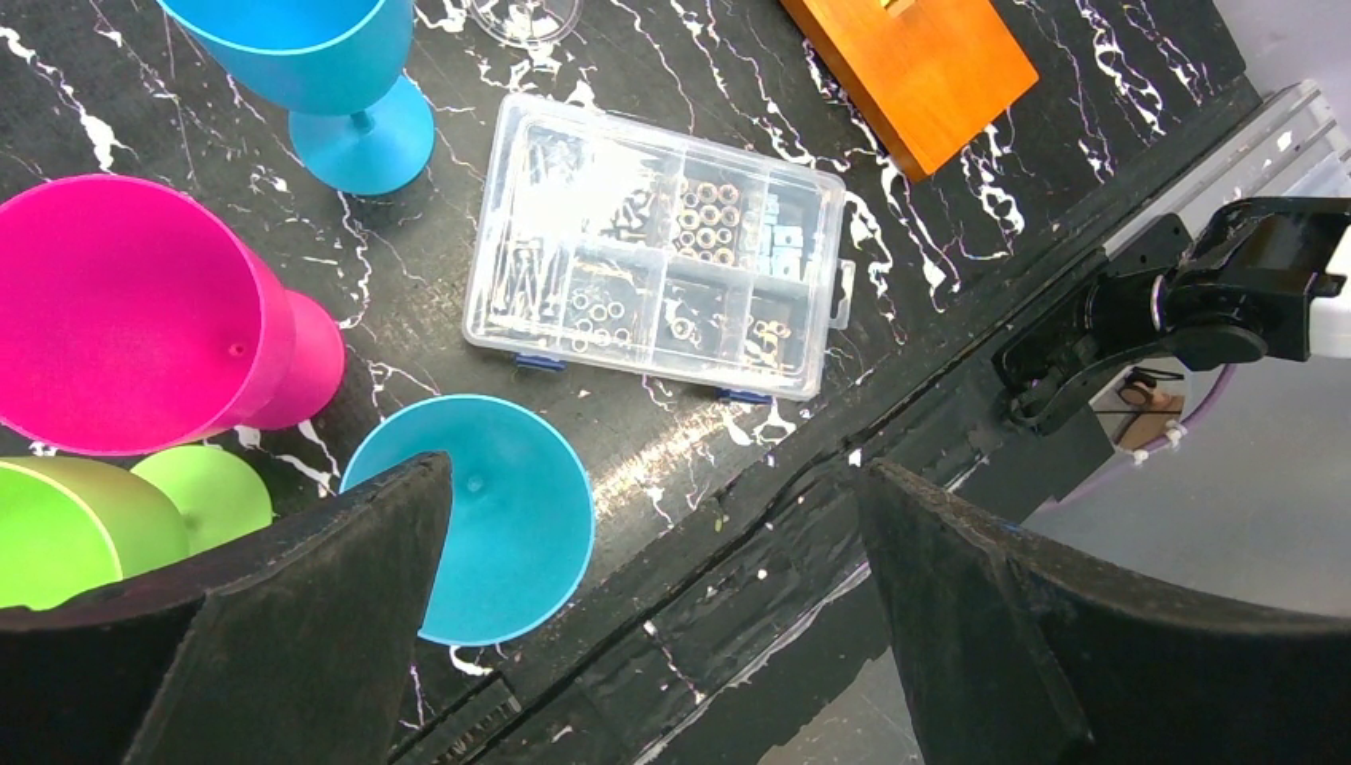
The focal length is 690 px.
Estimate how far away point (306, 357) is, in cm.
33.5
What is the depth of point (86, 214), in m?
0.214
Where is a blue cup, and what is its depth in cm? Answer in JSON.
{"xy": [523, 517], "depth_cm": 27.7}
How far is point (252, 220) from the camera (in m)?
0.362
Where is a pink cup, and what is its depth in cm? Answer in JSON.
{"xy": [166, 349], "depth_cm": 28.1}
